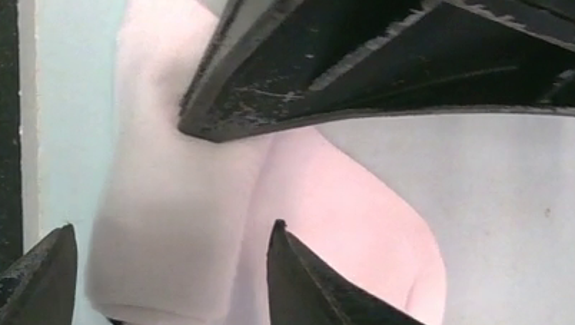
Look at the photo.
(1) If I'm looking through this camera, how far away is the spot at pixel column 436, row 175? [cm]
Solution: ~26.9 cm.
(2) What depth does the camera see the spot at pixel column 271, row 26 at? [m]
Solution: ~0.122 m.
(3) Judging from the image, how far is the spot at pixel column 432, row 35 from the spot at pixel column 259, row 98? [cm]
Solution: ~4.1 cm.
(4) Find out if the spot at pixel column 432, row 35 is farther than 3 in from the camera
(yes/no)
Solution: Yes.
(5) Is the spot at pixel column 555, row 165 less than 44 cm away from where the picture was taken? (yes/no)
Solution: Yes.
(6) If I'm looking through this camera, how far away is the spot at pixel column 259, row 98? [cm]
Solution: ~15.2 cm.
